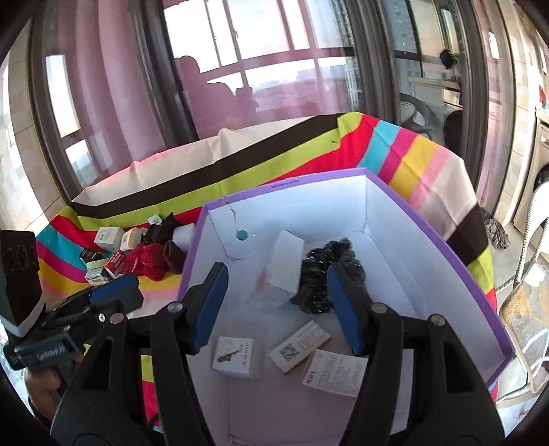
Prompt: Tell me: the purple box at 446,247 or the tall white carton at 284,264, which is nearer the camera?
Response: purple box

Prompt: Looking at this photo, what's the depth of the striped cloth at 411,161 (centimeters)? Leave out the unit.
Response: 23.3

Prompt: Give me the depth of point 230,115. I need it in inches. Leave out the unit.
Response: 18.8

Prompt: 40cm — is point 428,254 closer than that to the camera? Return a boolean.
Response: true

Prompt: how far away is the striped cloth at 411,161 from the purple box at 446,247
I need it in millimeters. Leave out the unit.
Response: 141

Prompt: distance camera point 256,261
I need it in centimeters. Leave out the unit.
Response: 32.7

